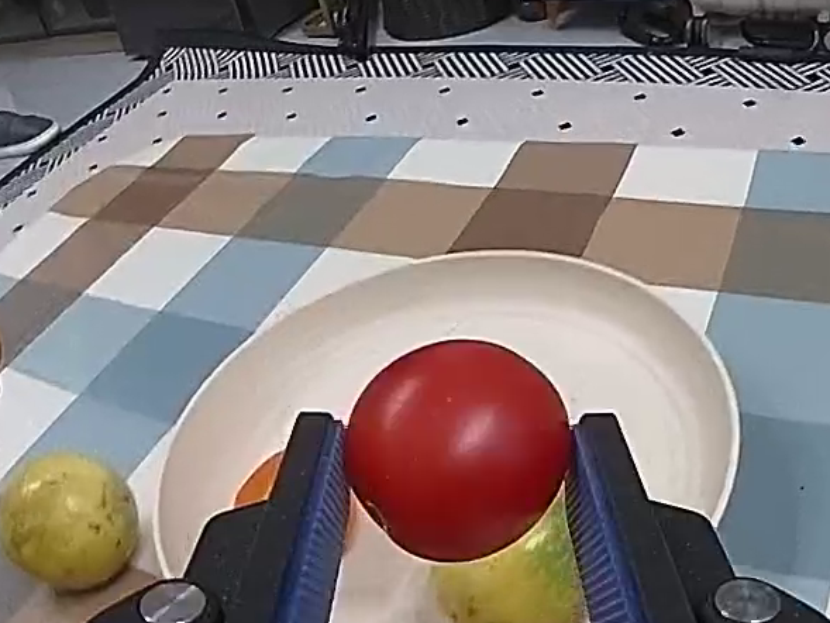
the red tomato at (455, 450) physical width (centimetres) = 3.1
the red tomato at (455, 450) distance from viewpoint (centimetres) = 11.0
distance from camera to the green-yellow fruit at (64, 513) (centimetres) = 25.9
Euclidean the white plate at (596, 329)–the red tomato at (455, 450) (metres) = 0.227
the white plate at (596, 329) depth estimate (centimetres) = 33.0
